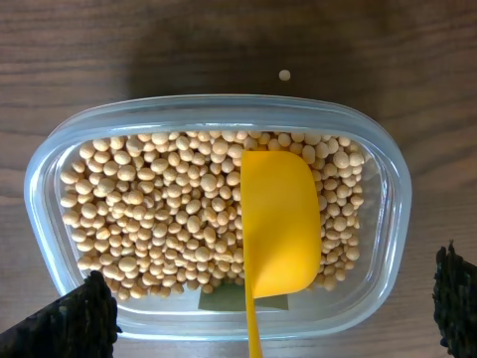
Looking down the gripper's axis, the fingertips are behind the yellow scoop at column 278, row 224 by 4.1 centimetres.
